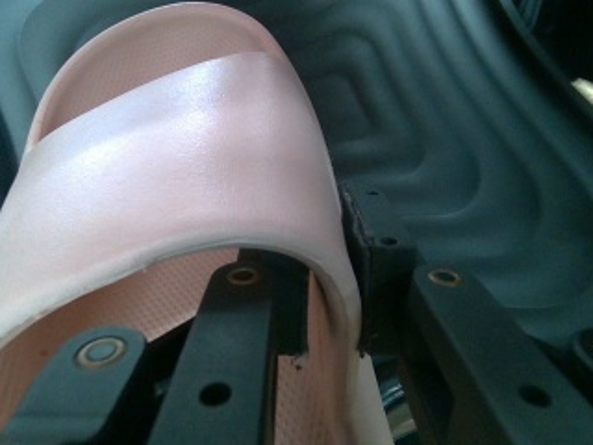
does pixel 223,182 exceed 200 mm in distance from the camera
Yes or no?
no
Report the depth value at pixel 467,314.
about 63 mm
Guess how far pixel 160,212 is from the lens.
about 80 mm
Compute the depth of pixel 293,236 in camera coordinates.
about 77 mm
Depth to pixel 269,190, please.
about 83 mm
